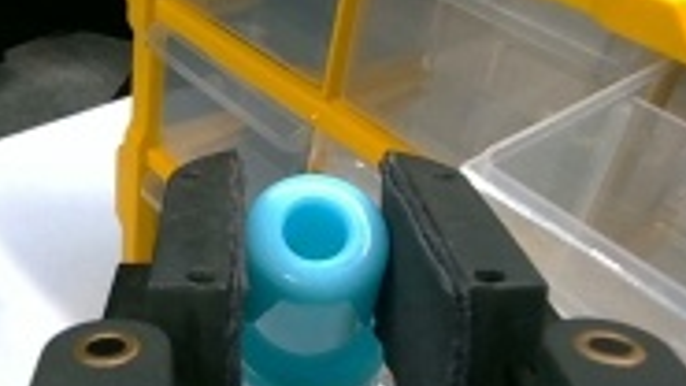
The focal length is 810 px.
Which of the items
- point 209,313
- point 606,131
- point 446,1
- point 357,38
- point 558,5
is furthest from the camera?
point 357,38

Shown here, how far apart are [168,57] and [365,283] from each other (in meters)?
0.329

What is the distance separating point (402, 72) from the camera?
0.318 m

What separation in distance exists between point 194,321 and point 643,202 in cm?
18.6

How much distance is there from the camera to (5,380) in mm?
455

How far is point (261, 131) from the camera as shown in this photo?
0.367 metres

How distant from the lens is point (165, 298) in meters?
0.074

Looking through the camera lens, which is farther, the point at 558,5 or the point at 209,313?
the point at 558,5

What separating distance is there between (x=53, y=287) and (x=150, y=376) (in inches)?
19.31

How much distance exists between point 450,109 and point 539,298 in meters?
0.234

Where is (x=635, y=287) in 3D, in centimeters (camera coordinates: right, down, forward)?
(5.4, 1.7, 15.8)

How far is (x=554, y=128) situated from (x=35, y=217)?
46.3 centimetres

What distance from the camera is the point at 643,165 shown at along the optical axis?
0.757 feet

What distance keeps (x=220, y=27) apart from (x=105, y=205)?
0.842 feet

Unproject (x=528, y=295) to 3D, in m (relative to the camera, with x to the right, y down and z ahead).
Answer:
(0.017, 0.009, 0.078)

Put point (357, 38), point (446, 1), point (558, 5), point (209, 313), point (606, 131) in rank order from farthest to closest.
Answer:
1. point (357, 38)
2. point (446, 1)
3. point (558, 5)
4. point (606, 131)
5. point (209, 313)

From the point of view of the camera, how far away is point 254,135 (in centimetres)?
39.3

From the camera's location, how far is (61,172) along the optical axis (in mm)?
618

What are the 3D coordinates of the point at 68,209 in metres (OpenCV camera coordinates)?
(-0.206, 0.013, 0.585)

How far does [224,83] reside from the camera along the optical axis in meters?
0.382

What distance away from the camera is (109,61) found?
1984 millimetres

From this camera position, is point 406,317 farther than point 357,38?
No

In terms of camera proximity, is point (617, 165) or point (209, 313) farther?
point (617, 165)
